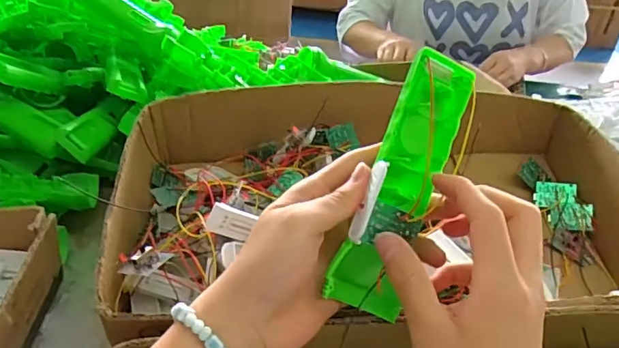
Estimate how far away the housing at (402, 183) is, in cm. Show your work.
Edge pixels: (442, 53), (357, 308)
Actual size ~ 16.6 cm
Size in pixels = sqrt((442 - 357)**2 + (308 - 53)**2) = 269 px
Focal length ~ 510 px
Depth = focal length * actual size / size in pixels = 510 * 16.6 / 269 = 31.5 cm
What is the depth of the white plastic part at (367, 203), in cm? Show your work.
Edge pixels: (382, 160), (352, 242)
Actual size ~ 5.0 cm
Size in pixels = sqrt((382 - 352)**2 + (242 - 160)**2) = 87 px
Depth = focal length * actual size / size in pixels = 510 * 5.0 / 87 = 29.3 cm
